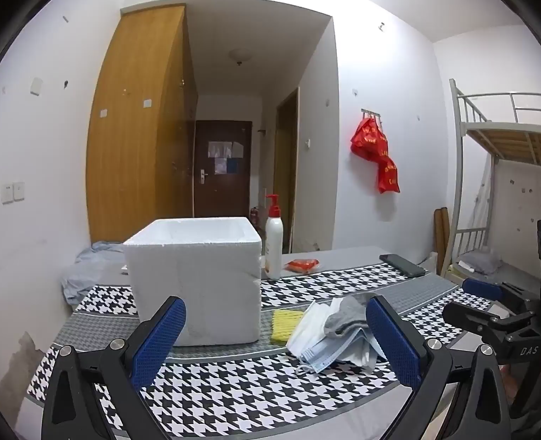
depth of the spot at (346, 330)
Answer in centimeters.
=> 23.4
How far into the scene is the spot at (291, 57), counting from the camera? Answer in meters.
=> 2.143
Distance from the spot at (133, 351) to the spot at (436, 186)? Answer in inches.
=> 101.4
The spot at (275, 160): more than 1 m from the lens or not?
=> yep
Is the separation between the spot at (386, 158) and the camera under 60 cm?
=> nope
